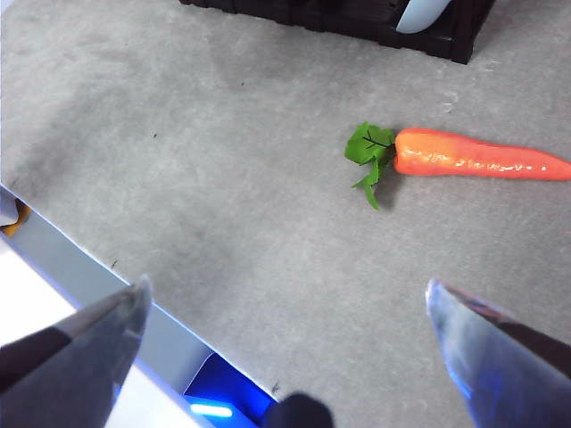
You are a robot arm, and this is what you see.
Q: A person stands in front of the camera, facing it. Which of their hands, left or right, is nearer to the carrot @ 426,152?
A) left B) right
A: A
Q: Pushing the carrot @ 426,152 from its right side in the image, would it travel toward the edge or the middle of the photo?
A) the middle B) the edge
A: A
